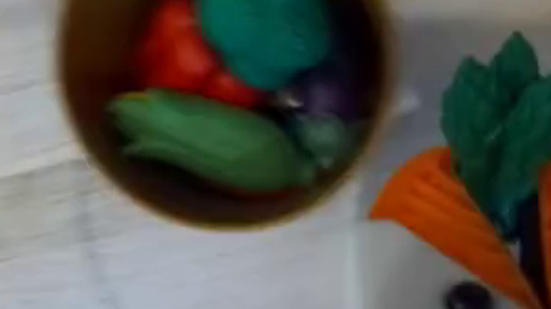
Give me the width of the vegetable located at x=200, y=134, please. Measure in cm. Just the number. 3.3
Determine the length of the vegetable located at x=200, y=134. Measure in cm. Just the number. 9.2
